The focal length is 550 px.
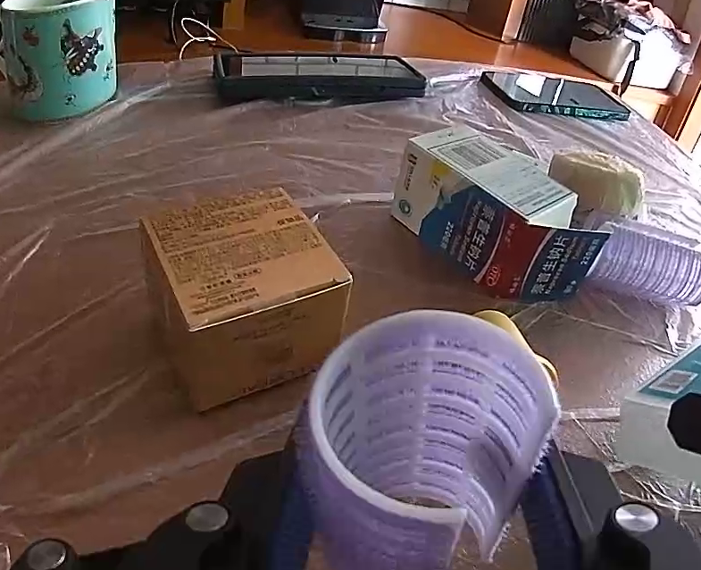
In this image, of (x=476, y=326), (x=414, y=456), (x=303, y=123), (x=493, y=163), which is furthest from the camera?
(x=303, y=123)

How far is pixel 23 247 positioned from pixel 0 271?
1.8cm

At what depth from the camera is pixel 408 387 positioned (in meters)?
0.098

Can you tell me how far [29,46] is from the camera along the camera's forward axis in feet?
0.929

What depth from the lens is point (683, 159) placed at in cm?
42.8

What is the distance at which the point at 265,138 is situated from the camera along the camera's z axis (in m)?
0.330

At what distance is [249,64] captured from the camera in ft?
1.272

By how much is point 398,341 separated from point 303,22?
1.416 meters

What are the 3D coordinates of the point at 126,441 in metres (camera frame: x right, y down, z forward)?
(-0.078, 0.053, 0.172)

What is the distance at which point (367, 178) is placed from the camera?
0.310 metres

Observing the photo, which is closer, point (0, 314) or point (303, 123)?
point (0, 314)

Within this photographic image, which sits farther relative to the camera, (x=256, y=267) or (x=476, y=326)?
(x=256, y=267)

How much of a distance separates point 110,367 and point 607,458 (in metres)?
0.194

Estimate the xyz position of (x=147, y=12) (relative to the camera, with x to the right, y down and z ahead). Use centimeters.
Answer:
(-57.8, -73.9, 131.0)

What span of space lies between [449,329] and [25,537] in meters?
0.149

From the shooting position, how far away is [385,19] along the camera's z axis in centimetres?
156.1

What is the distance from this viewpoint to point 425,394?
3.89 inches

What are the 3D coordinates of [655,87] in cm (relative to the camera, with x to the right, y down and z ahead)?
(97.8, -65.4, 150.4)

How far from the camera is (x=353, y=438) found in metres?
0.101

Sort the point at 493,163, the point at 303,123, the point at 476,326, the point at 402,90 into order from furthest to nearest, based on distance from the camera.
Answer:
the point at 402,90 > the point at 303,123 > the point at 493,163 > the point at 476,326

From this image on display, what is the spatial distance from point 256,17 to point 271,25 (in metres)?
0.083

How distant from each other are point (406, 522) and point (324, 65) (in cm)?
38.7

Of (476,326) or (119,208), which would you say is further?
(119,208)
